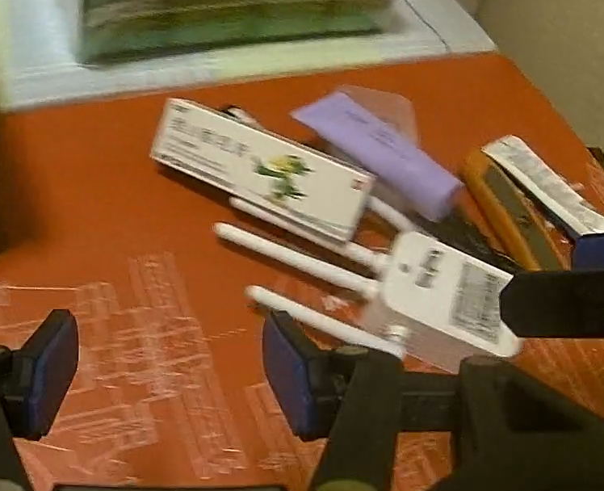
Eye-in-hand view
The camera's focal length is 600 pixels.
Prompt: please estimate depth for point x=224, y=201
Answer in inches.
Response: About 14.4 inches from the camera.

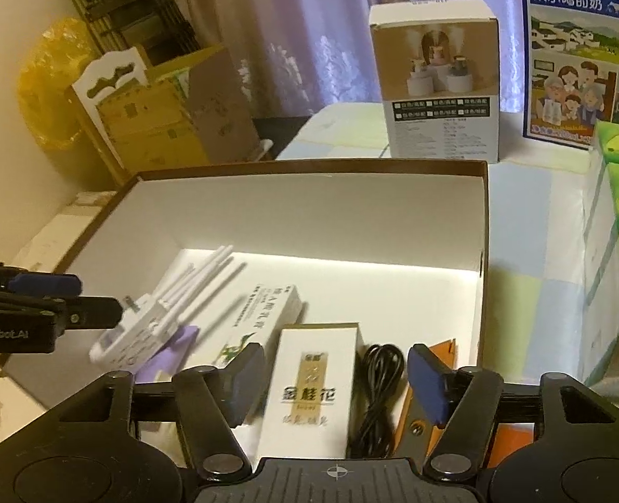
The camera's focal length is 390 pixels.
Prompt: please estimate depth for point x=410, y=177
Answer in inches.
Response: About 10.8 inches from the camera.

